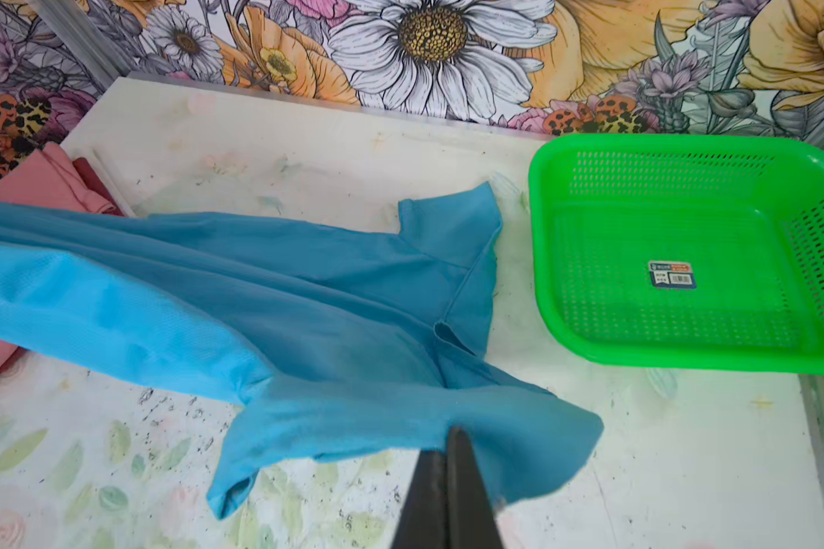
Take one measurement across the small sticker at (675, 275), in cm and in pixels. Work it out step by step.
Physical span ≈ 5.4 cm
Edges: (650, 274), (693, 276)
Span in the image = √((693 − 650)² + (276 − 274)²) = 43 px
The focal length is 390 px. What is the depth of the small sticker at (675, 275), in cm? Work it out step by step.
Distance = focal length × physical span / span in the image = 390 × 5.4 / 43 = 49.0 cm
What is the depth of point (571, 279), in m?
0.498
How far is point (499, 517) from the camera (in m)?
0.387
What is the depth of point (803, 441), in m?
0.409
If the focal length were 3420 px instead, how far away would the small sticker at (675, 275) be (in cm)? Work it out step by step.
Distance = focal length × physical span / span in the image = 3420 × 5.4 / 43 = 429.5 cm
